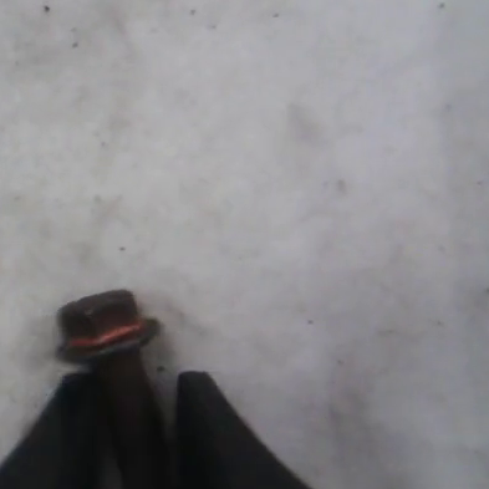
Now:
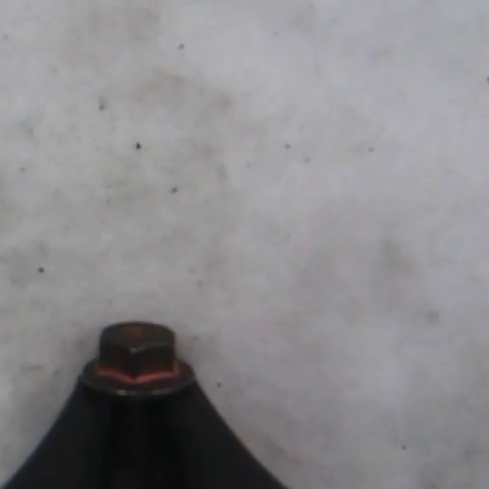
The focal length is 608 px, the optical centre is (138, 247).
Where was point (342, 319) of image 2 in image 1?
[248, 186]
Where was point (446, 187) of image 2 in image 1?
[354, 55]
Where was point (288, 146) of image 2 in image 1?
[193, 12]
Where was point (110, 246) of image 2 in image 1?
[18, 106]
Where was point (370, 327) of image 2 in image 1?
[276, 196]
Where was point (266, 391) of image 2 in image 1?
[170, 256]
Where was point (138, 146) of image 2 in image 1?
[48, 10]
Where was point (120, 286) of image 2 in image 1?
[27, 145]
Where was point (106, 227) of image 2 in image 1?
[15, 87]
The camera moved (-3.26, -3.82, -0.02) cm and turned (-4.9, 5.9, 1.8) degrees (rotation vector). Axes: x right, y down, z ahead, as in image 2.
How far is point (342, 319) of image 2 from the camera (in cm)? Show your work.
In image 1: (248, 186)
Lens distortion: small
Without the rotation = (248, 186) rotated by (4.9, -5.9, -1.8) degrees = (182, 132)
Disparity in y = 132 − 319 = -187 px
Pixels from centre = 132 − 247 = -115 px
Depth = (focal length × move down − pixels from centre × move ahead) ÷ disparity = (608 × (-3.82) − (-115) × (-0.02)) ÷ (-187) = (-2322.56 − 2.3) ÷ (-187) = -2324.86 ÷ (-187) = 12.4 cm
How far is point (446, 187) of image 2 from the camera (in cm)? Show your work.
In image 1: (354, 55)
Lens distortion: small
Without the rotation = (354, 55) rotated by (4.9, -5.9, -1.8) degrees = (284, -3)
Disparity in y = -3 − 187 = -190 px
Pixels from centre = -3 − 247 = -250 px
Depth = (focal length × move down − pixels from centre × move ahead) ÷ disparity = (608 × (-3.82) − (-250) × (-0.02)) ÷ (-190) = (-2322.56 − 5) ÷ (-190) = -2327.56 ÷ (-190) = 12.3 cm
